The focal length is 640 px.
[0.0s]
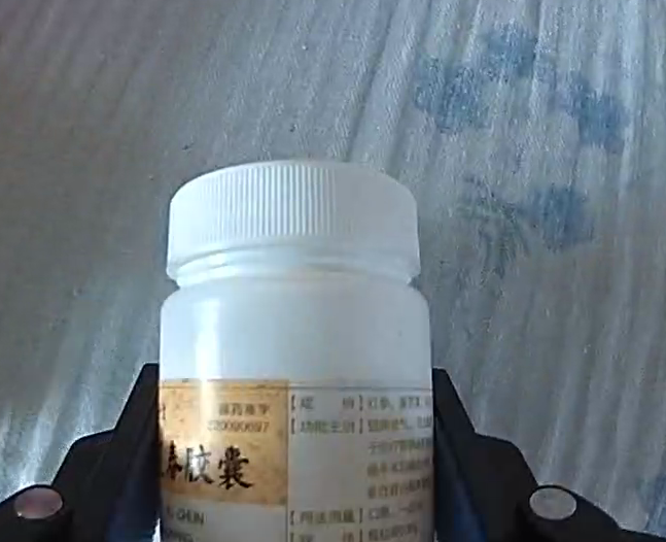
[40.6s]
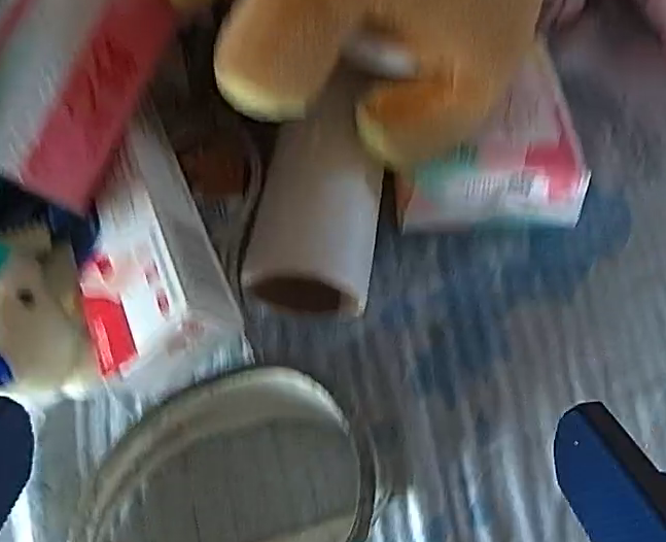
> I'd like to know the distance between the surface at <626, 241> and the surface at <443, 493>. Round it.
14 cm.
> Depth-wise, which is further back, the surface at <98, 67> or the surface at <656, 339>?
The surface at <656, 339>.
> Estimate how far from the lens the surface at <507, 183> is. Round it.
23 cm.
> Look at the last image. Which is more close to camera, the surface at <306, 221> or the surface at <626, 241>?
The surface at <306, 221>.
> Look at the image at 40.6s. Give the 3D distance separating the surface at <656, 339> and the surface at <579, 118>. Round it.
12 cm.
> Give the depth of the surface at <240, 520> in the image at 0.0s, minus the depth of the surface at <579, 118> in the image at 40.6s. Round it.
-21 cm.
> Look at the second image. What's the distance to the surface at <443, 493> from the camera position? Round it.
22 cm.
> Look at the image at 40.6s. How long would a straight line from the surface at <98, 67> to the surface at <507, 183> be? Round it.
15 cm.
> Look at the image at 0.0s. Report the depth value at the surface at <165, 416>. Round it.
9 cm.
